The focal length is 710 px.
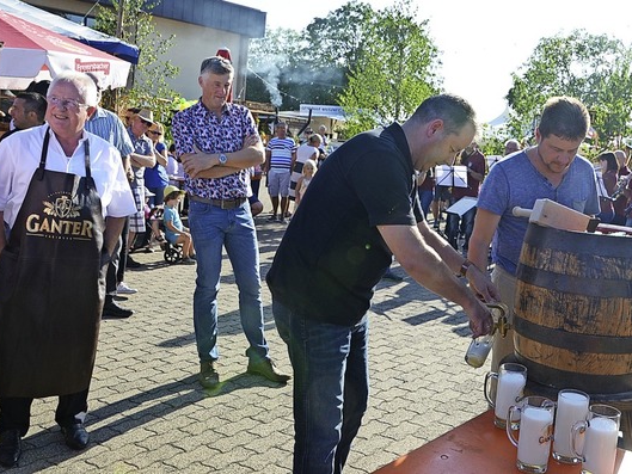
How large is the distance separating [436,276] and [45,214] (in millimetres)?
1838

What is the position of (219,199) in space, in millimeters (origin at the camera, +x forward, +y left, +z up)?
(4574, 619, 237)

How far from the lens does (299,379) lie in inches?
108

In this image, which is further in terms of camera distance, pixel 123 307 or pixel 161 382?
pixel 123 307

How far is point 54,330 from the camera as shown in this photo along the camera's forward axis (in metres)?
3.37

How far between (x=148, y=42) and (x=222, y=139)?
14172 millimetres

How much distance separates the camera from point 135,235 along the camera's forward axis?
8.26 meters

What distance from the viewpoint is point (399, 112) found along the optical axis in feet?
78.6

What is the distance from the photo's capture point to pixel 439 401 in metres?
4.78

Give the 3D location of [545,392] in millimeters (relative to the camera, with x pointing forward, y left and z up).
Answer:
(2362, -765, -518)

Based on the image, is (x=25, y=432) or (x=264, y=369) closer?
(x=25, y=432)

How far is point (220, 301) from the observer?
730cm

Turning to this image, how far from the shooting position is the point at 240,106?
4.83 meters

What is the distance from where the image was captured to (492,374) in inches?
96.1

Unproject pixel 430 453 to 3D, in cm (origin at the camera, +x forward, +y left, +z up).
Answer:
(211, -34, -64)

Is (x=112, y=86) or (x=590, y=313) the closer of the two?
(x=590, y=313)

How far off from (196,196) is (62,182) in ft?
4.51

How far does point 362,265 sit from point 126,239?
458 cm

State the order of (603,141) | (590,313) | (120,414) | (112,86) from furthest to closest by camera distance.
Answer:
(603,141)
(112,86)
(120,414)
(590,313)

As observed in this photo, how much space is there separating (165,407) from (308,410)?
196 cm

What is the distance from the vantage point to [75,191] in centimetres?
331

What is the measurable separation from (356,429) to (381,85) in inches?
851

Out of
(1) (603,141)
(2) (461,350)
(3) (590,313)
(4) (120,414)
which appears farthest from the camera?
(1) (603,141)
